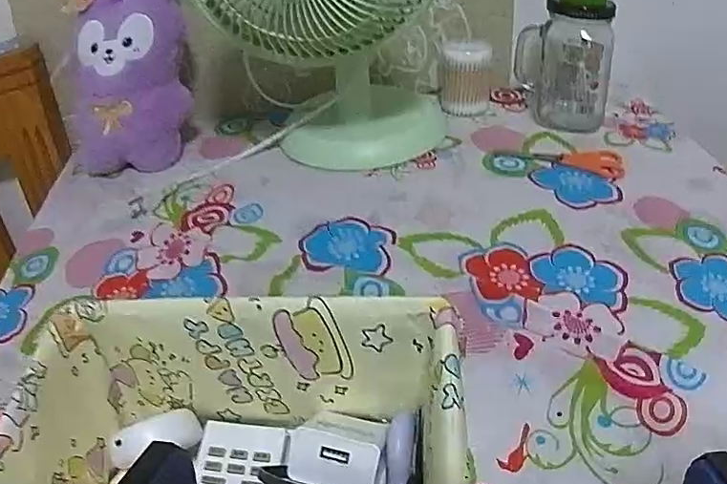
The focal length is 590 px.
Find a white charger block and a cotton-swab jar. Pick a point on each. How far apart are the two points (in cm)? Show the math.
White charger block: at (324, 458), depth ≈ 24.5 cm
Cotton-swab jar: at (462, 58), depth ≈ 60.0 cm
Difference in the image plane ≈ 32.5 cm
Depth difference = 60.0 - 24.5 = 35.5 cm
Straight-line distance = sqrt(difference in the image plane^2 + depth difference^2) = sqrt(32.5^2 + 35.5^2) = 48.1 cm
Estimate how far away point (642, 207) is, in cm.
49.3
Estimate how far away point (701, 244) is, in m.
0.453
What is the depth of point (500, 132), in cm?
60.2
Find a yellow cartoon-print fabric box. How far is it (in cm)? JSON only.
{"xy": [245, 360], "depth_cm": 27.2}
